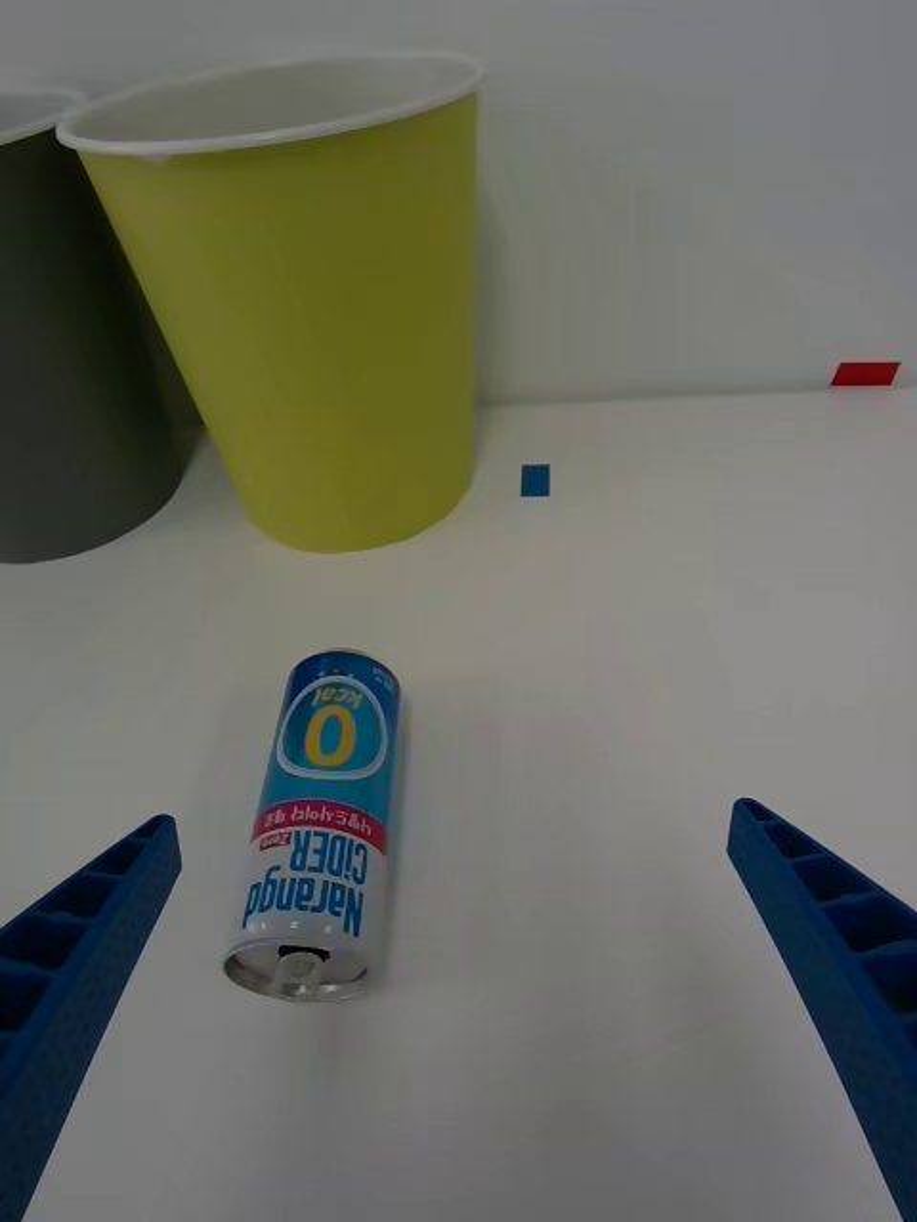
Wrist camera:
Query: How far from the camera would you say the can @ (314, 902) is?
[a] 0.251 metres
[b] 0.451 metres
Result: a
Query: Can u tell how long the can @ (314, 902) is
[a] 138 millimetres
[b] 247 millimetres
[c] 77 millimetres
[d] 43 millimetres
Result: a
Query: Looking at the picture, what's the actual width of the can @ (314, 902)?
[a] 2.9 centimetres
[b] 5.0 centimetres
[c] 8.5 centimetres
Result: b
